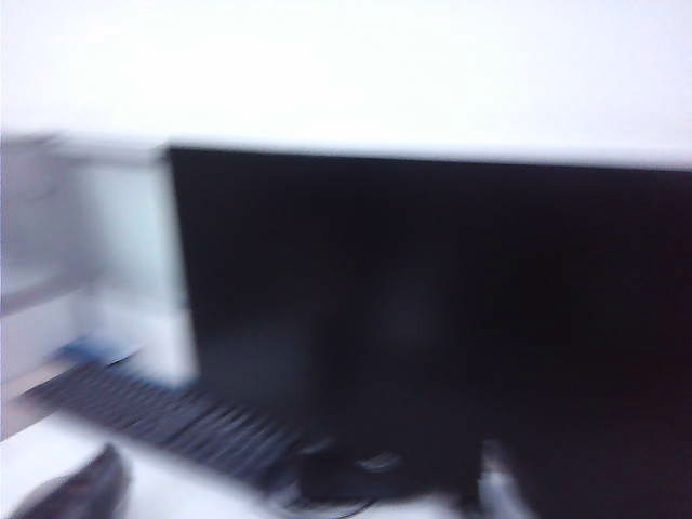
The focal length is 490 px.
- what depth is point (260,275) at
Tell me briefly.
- Depth: 51.4 cm.
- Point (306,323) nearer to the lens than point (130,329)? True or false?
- True.
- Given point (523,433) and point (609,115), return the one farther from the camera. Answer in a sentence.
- It's point (609,115).
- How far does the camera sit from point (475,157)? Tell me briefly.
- Close to 36.5 cm.
